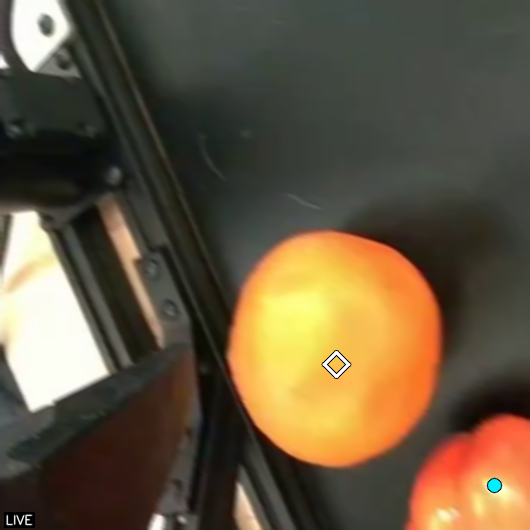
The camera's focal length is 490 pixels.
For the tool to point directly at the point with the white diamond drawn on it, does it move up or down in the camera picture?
Down.

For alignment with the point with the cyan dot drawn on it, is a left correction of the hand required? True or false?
False.

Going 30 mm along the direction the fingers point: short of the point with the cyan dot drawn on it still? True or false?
False.

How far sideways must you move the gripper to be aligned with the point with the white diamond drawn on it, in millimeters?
Left by 7 mm.

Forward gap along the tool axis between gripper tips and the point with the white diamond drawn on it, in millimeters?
Roughly 26 mm.

